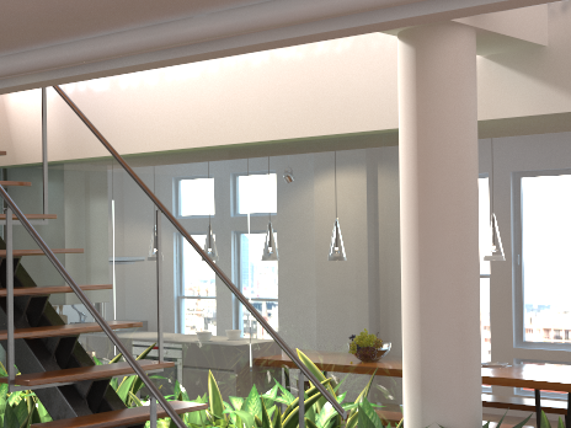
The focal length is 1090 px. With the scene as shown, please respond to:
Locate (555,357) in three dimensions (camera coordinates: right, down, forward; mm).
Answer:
(2501, 1329, 10111)

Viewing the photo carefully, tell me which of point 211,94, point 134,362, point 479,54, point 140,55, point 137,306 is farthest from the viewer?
point 137,306

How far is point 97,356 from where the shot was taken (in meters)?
7.27

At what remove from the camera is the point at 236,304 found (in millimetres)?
6455

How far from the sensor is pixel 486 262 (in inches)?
422

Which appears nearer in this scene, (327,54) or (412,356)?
(412,356)

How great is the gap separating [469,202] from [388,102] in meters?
1.24

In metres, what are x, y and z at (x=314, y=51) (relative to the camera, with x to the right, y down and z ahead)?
(0.16, -0.88, 5.91)

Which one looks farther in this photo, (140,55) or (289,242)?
(289,242)

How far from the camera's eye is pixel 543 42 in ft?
16.4

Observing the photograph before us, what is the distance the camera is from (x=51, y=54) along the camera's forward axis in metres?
3.49

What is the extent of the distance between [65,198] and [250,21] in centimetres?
478

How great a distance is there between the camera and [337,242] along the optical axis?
235 inches

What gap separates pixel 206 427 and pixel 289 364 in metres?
0.93

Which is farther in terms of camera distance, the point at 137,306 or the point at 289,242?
the point at 137,306

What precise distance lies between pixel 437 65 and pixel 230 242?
7.75ft

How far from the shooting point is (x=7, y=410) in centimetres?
511

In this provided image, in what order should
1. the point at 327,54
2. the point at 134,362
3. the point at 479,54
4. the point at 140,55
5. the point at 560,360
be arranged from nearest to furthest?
the point at 140,55, the point at 134,362, the point at 479,54, the point at 327,54, the point at 560,360

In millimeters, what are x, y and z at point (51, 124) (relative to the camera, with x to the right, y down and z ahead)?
(-1584, -602, 7367)

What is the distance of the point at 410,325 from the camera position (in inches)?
178

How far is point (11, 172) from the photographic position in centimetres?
789

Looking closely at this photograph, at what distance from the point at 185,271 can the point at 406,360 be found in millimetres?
2474

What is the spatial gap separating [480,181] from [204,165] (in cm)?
479
